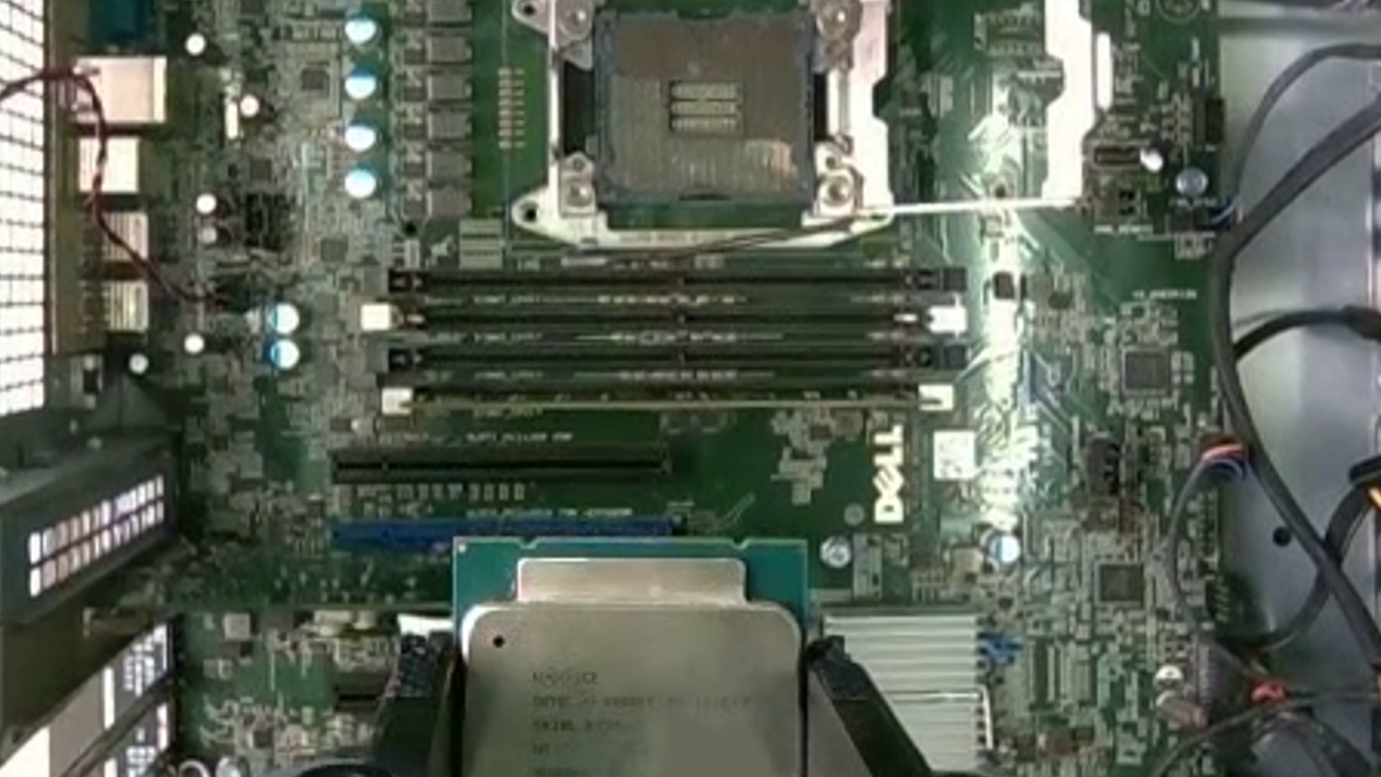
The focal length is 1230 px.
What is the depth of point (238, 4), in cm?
33.4
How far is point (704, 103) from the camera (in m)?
0.332
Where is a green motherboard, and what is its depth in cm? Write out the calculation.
Location: (685, 158)
Opposite edges: (187, 285), (1201, 310)
Size in the image = sqrt((1201 - 187)^2 + (310 - 285)^2) = 1014 px
Actual size: about 27.8 cm
Depth = focal length * actual size / size in the image = 1230 * 27.8 / 1014 = 33.7 cm
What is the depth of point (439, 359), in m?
0.329
